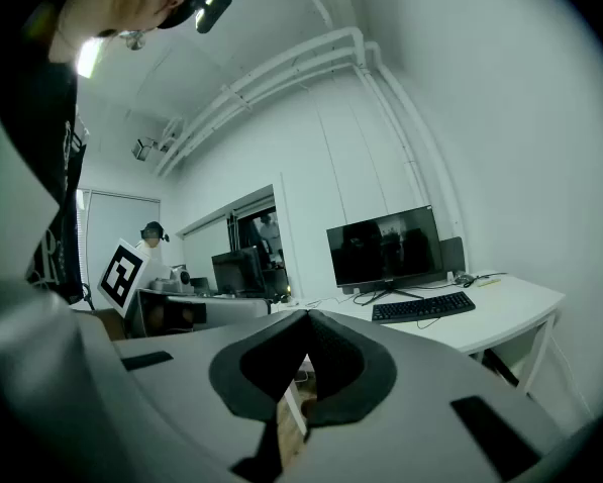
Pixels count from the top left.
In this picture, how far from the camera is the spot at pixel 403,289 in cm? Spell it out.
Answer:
Eighty-two centimetres
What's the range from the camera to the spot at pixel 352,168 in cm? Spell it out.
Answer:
One hundred eight centimetres
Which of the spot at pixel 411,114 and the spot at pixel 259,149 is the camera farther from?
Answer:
The spot at pixel 259,149
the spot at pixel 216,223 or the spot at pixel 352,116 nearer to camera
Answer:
The spot at pixel 352,116
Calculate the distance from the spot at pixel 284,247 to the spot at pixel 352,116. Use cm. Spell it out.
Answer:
One hundred twenty-nine centimetres
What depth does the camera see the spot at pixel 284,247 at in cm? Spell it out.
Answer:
One hundred thirty-three centimetres
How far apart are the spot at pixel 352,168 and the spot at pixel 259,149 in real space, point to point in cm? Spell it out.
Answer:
One hundred four centimetres
